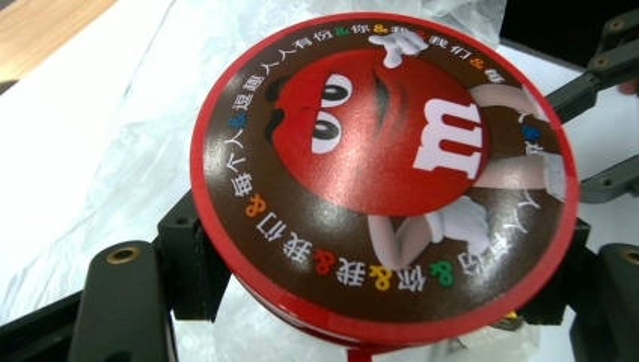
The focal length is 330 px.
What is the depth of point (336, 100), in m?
0.082
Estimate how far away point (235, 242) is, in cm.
6.5
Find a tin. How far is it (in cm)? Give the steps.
Position in the image: (385, 174)
Edges: (192, 179), (574, 179)
Size in pixels = 574 - 192 = 382 px
Physical size ≈ 8.5 cm
Depth = focal length * physical size / size in pixels = 330 * 8.5 / 382 = 7.3 cm
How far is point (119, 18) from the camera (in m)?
0.285
